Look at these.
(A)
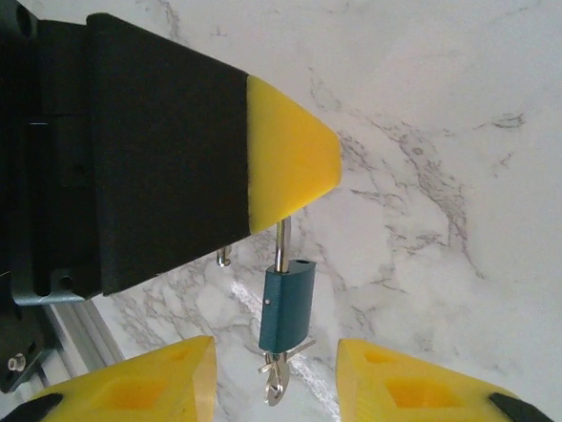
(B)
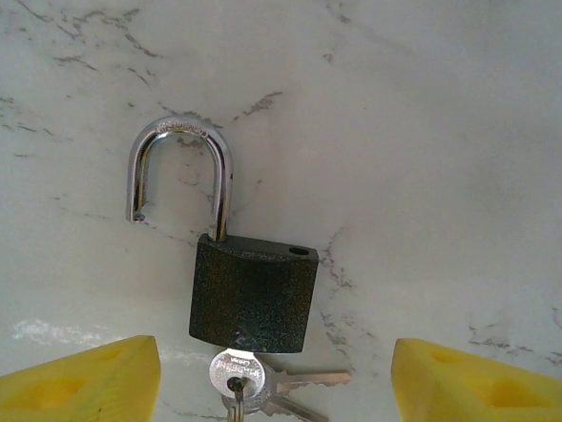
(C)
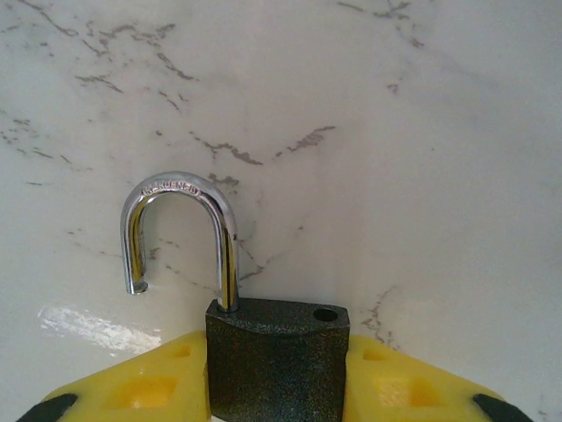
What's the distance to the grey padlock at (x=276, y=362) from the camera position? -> 81 mm
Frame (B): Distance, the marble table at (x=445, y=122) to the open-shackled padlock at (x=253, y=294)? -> 69 mm
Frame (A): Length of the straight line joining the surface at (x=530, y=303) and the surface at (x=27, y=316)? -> 351 mm
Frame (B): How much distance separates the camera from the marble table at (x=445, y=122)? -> 103 mm
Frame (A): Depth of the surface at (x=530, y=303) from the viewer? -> 175 mm
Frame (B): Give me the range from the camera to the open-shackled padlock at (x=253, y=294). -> 97 mm
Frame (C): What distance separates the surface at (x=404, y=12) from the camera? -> 77 mm
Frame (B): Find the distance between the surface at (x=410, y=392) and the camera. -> 83 mm
